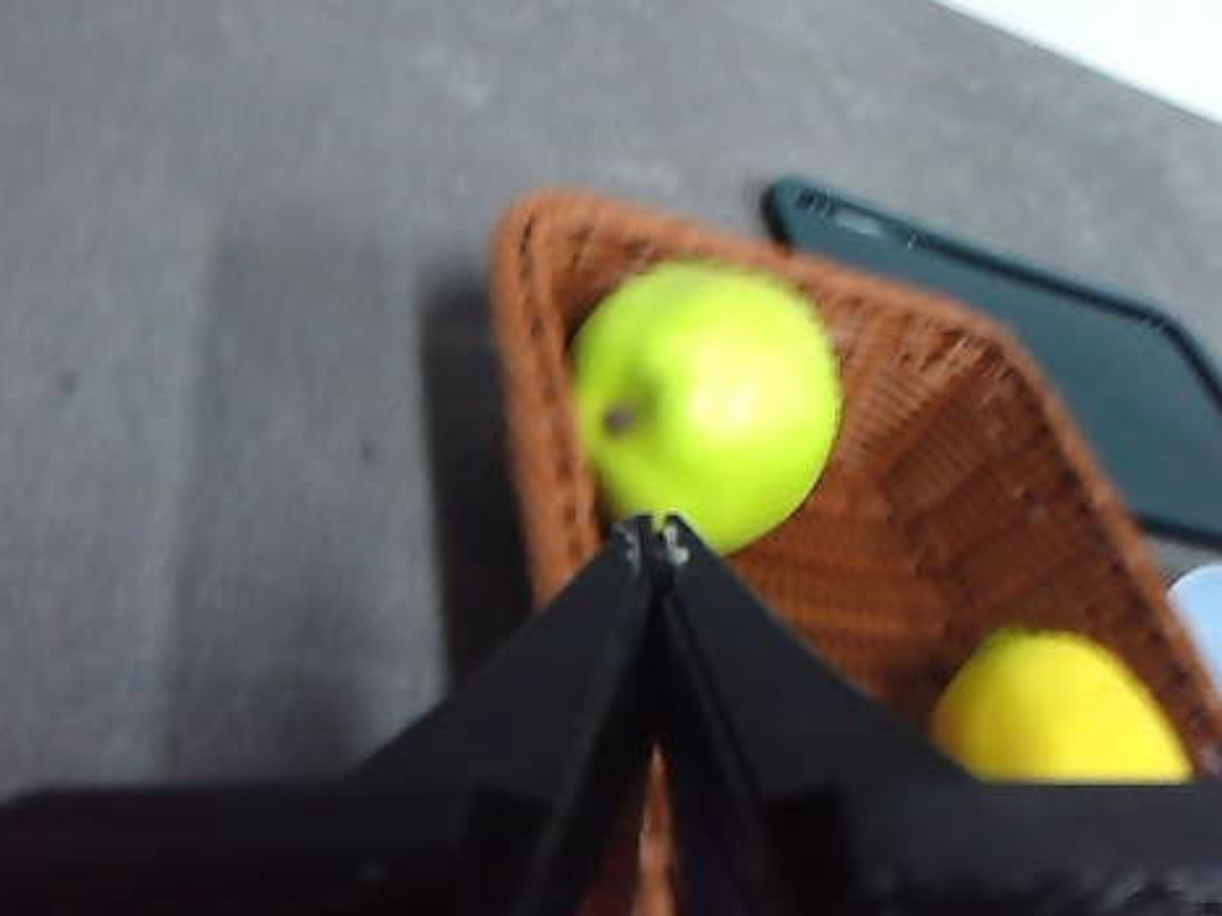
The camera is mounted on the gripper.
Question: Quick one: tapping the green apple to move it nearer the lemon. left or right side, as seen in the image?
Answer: Left

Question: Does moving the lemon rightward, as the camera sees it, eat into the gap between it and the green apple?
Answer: No

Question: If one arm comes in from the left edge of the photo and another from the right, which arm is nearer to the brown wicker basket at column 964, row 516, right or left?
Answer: Right

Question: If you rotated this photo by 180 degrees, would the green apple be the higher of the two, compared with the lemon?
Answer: No

